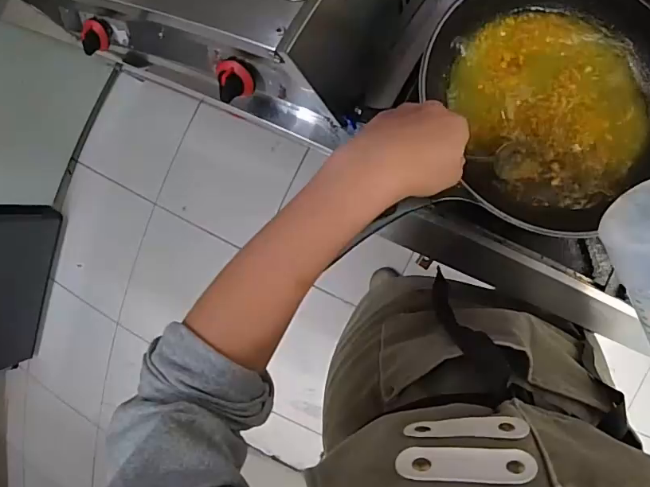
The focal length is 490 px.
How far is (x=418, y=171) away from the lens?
310mm

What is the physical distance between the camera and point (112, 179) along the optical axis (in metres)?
1.325

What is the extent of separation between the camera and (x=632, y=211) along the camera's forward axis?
1.075 feet

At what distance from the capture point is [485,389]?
0.352 meters

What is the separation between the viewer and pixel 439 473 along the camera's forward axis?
0.193 metres

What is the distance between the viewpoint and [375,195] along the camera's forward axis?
1.014 ft

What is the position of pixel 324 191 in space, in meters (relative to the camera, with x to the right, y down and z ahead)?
(-0.001, -0.033, 0.316)

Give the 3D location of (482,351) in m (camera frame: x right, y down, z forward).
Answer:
(0.123, 0.085, 0.363)

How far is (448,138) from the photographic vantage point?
32.2 cm

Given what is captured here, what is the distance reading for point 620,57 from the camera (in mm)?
446

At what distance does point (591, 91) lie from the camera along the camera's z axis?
461 mm

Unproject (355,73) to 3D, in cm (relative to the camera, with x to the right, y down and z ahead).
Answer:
(2.4, -19.6, 54.5)
